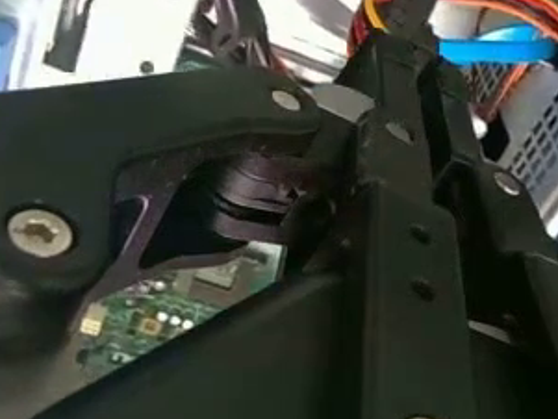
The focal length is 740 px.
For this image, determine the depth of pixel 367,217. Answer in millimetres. Roughly 90 millimeters.
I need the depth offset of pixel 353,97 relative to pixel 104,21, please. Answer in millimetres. Roughly -38 millimeters.
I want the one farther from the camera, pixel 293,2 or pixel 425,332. Pixel 293,2.
